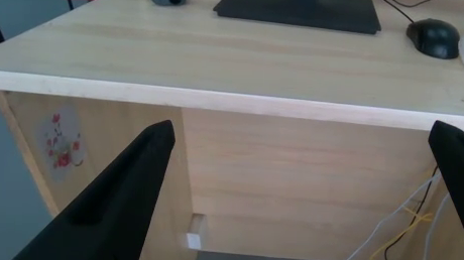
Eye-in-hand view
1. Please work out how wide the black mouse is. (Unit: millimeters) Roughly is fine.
58 mm
